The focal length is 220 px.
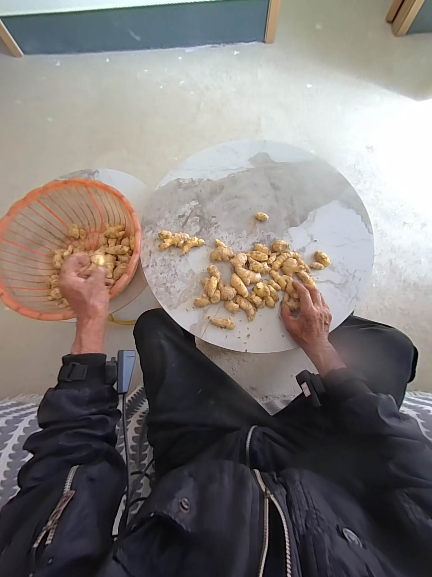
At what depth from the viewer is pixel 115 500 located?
1.036ft

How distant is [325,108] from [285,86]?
0.269 m

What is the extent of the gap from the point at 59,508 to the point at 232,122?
1.535 m

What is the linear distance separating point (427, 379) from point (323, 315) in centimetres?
77.7

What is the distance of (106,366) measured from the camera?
35.7cm

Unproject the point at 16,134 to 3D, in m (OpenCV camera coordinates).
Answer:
(-1.108, -0.855, 1.227)

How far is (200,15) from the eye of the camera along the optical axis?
1.338 m

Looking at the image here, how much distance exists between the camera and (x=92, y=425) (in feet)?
1.000

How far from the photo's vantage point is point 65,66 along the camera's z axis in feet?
4.530

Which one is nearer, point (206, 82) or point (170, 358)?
point (170, 358)

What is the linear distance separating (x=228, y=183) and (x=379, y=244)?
857 mm

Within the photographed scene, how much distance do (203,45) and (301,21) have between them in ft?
2.196

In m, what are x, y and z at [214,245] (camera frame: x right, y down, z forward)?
(-0.004, -0.108, 0.557)

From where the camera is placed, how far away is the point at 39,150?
1.204 m

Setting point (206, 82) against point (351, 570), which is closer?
point (351, 570)

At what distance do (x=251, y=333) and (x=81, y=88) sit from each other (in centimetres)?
177.6

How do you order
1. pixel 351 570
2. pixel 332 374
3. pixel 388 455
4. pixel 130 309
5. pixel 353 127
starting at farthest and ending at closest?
pixel 353 127
pixel 130 309
pixel 332 374
pixel 388 455
pixel 351 570

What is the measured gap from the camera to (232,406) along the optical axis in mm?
471

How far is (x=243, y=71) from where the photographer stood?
1.342 meters

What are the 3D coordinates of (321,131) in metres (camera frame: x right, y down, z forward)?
(0.583, -0.869, 1.223)

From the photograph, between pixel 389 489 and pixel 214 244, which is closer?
pixel 389 489

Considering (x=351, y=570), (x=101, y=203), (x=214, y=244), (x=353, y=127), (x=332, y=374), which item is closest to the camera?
(x=351, y=570)

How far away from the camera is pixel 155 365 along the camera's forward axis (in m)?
0.493
